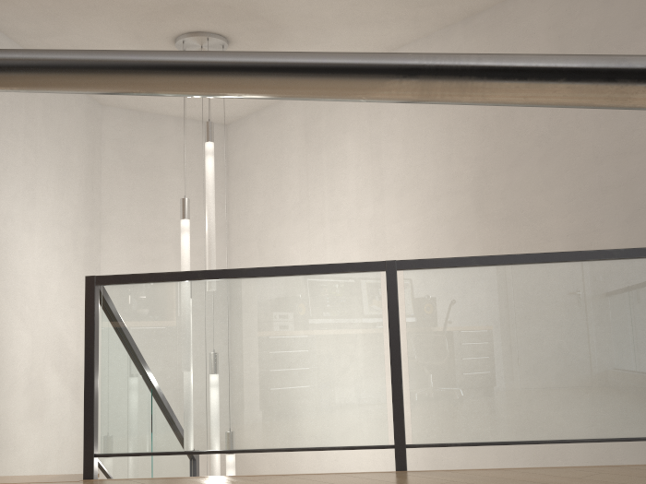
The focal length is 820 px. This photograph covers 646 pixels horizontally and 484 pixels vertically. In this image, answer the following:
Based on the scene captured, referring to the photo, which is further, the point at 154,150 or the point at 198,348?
the point at 154,150

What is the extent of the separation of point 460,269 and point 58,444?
3427 millimetres

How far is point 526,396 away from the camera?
3889 mm

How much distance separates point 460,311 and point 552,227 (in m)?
1.08

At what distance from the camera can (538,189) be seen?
4808mm

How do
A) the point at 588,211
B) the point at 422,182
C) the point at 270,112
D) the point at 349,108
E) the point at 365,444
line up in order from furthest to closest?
the point at 270,112 → the point at 349,108 → the point at 422,182 → the point at 588,211 → the point at 365,444

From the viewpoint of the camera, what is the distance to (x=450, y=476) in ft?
12.1

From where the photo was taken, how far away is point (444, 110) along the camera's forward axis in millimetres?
5454

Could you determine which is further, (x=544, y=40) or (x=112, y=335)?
(x=544, y=40)

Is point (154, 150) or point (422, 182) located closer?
point (422, 182)

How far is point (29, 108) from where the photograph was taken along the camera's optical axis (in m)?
5.66

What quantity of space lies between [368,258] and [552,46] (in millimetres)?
2045

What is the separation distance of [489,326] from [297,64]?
12.6ft

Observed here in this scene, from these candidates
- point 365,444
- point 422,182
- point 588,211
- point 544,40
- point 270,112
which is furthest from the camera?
point 270,112

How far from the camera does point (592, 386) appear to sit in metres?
3.85

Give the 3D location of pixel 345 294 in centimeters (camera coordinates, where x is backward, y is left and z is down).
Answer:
(-406, -11, 26)

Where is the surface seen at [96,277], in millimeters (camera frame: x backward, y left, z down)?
(-4209, 1152, 177)

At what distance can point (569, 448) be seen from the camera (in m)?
4.57

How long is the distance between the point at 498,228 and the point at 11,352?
3.18 m

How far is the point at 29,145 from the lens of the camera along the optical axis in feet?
18.5

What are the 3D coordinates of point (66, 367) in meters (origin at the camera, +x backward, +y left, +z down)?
(-6.08, 1.87, 0.92)

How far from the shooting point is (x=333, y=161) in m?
6.38

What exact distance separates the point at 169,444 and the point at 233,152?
396cm
